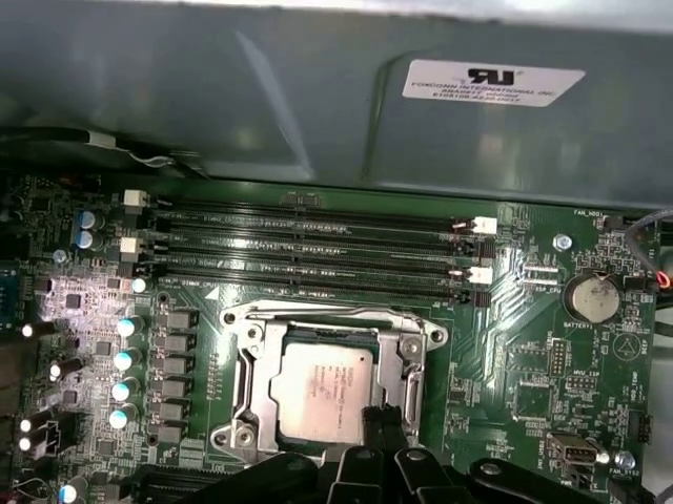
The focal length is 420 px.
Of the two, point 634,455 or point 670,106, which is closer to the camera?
point 670,106

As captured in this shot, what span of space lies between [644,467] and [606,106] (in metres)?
0.18

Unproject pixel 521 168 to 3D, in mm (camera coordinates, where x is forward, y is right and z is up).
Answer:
(137, 62, 30)

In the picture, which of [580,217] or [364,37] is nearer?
[364,37]

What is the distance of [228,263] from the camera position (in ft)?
0.62

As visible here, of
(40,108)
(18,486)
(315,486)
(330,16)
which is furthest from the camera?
(18,486)

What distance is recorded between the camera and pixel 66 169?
7.10 inches

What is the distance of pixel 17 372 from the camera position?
183 mm

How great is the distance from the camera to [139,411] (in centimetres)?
19.2

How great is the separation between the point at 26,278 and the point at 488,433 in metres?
0.23

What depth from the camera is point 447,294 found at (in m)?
0.18

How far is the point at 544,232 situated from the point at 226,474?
0.18 m

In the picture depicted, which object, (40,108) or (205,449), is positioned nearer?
(40,108)

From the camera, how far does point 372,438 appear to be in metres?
0.12

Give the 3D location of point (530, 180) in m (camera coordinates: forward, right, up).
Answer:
(0.152, 0.072, 0.029)

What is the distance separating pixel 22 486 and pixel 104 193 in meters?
0.13

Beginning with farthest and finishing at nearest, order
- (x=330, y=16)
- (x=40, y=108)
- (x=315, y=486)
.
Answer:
(x=40, y=108)
(x=315, y=486)
(x=330, y=16)

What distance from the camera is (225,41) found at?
73mm

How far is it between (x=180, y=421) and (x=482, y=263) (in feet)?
0.50

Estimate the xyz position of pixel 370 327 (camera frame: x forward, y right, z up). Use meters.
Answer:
(0.186, 0.016, -0.030)

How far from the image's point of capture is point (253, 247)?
0.19m

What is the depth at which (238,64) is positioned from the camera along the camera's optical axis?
0.08 meters

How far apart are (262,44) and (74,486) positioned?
0.21 m
